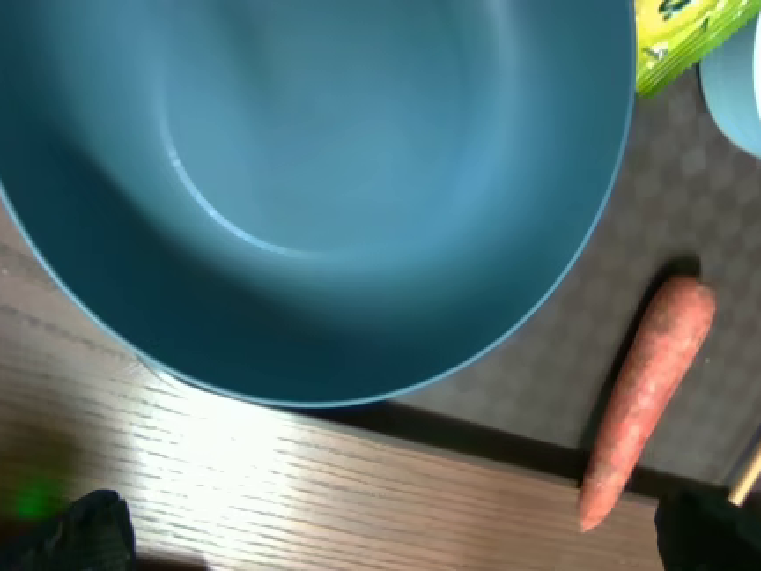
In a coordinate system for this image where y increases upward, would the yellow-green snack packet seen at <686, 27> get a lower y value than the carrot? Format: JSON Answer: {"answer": "no"}
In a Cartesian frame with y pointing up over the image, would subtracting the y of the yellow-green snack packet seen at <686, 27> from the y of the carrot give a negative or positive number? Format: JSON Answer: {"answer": "negative"}
